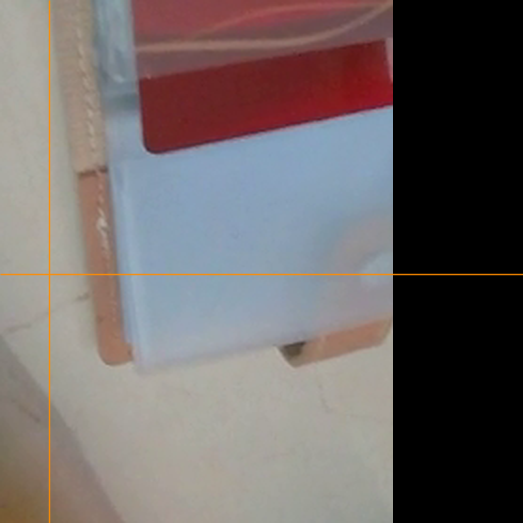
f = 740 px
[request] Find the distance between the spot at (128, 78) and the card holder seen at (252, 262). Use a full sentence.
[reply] Measured point to point, the spot at (128, 78) and the card holder seen at (252, 262) are 6.2 cm apart.
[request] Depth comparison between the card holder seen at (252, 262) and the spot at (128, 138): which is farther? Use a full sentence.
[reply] Of the card holder seen at (252, 262) and the spot at (128, 138), the one sitting further away is the card holder seen at (252, 262).
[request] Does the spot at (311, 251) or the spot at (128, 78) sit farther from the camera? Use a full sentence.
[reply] Measured from the camera, the farther of the spot at (311, 251) and the spot at (128, 78) is the spot at (311, 251).
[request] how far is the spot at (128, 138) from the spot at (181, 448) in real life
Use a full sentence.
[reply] The actual distance between the spot at (181, 448) and the spot at (128, 138) is close to 11.8 cm.
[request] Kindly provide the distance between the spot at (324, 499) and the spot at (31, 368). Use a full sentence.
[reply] Between the spot at (324, 499) and the spot at (31, 368), the distance is 14.8 cm.
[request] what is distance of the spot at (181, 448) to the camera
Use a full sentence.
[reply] The distance between the lens and the spot at (181, 448) is 22.0 cm.
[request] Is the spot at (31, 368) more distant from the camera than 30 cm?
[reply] no
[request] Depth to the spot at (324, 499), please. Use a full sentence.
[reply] From the viewpoint of this photo, the spot at (324, 499) is 27.9 cm away.
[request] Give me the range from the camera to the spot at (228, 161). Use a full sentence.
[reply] The spot at (228, 161) has a depth from the camera of 14.1 cm.
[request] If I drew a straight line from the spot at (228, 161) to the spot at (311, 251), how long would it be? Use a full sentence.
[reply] The direct distance between the spot at (228, 161) and the spot at (311, 251) works out to 3.6 cm.
